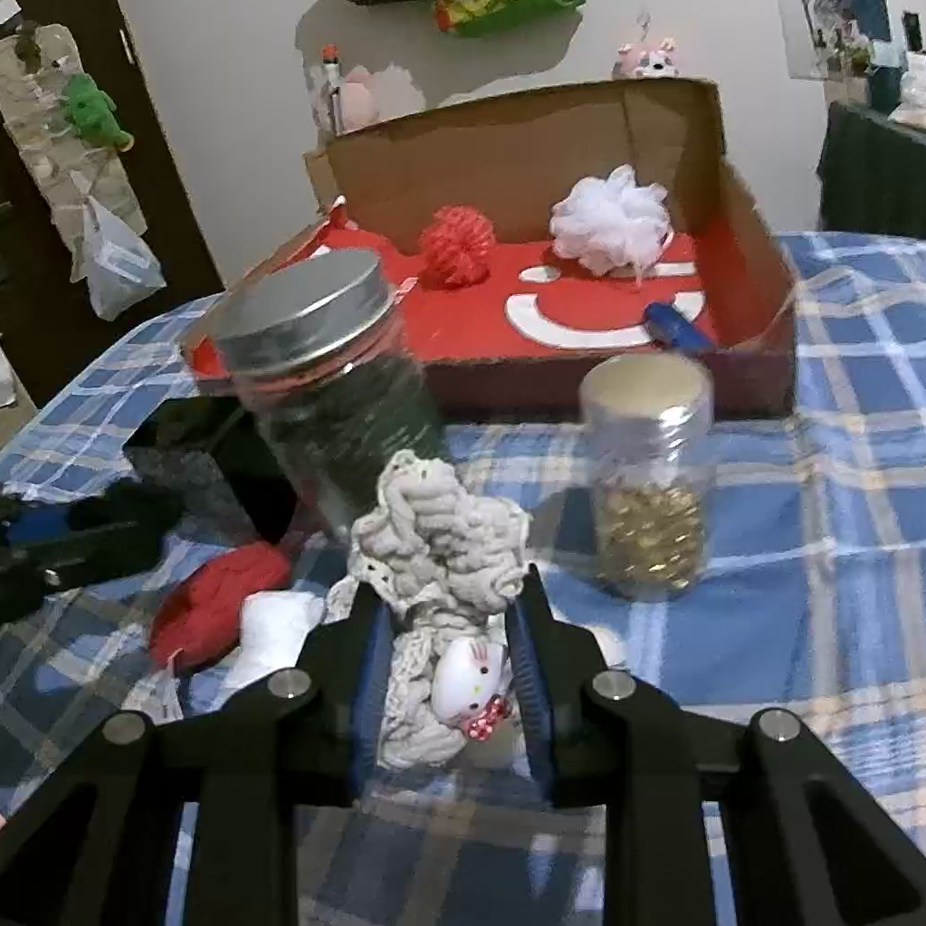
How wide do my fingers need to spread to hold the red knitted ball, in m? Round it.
0.06 m

